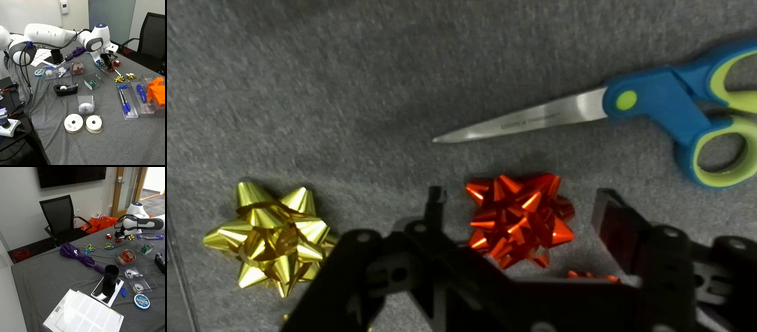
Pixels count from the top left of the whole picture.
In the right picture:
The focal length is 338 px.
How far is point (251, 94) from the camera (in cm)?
16.1
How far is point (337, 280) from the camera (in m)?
0.091
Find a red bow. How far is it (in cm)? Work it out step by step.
Position in the image: (521, 221)
Edges: (519, 177), (522, 259)
Span in pixels = √((522 - 519)² + (259 - 177)²) = 82 px
Physical span ≈ 4.5 cm
Distance = focal length × physical span / span in pixels = 338 × 4.5 / 82 = 18.5 cm
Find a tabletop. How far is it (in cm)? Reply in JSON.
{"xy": [351, 116], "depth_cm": 16.9}
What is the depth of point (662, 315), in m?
0.073
